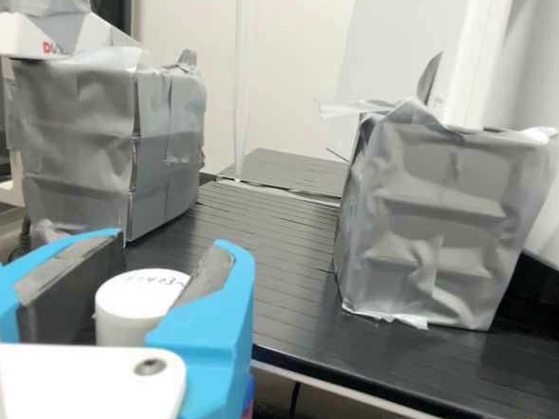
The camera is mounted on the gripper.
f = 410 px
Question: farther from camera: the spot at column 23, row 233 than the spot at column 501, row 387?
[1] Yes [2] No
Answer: [1] Yes

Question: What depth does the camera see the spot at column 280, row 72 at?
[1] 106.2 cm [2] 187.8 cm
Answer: [1] 106.2 cm

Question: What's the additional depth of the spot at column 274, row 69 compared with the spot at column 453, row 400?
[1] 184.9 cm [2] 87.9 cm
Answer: [2] 87.9 cm

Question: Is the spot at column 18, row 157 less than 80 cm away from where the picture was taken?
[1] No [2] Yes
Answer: [2] Yes

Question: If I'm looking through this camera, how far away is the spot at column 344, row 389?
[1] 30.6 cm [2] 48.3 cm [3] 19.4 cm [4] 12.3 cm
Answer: [3] 19.4 cm

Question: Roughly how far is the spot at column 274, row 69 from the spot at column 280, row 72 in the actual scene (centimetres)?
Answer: 1.6 cm

